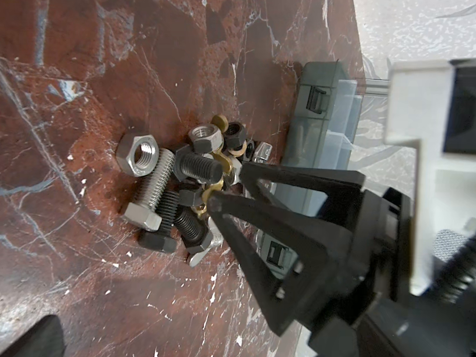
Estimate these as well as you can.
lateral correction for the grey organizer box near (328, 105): Right by 14.5 centimeters.
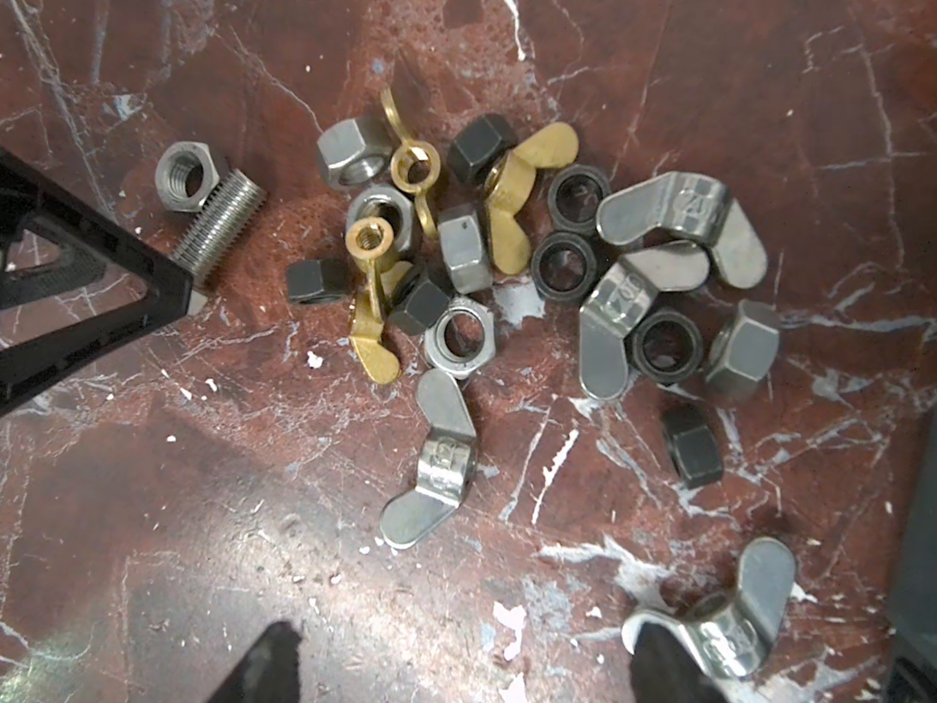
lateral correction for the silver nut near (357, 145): Left by 3.6 centimeters.
